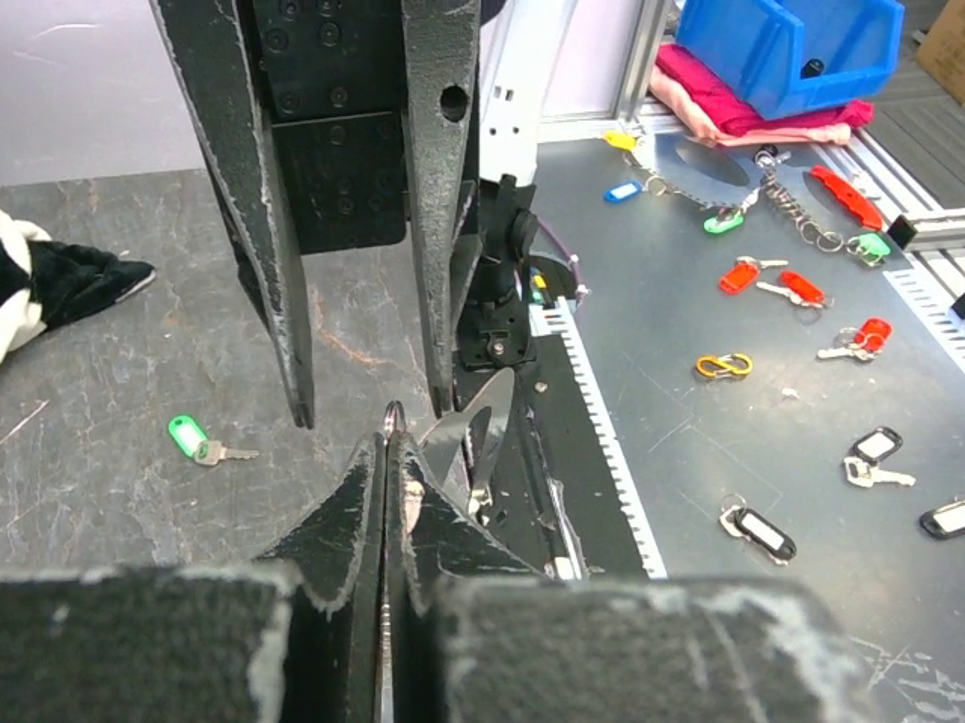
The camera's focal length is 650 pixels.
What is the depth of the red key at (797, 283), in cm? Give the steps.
Actual span ≈ 4.7 cm
Opposite edges: (783, 273), (823, 303)
Apparent span = √((823 − 783)² + (303 − 273)²) = 50 px
Depth = focal length × actual span ÷ apparent span = 650 × 4.7 ÷ 50 = 61.1 cm
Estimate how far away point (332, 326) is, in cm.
64.5
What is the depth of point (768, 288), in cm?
65.8
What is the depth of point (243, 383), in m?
0.60
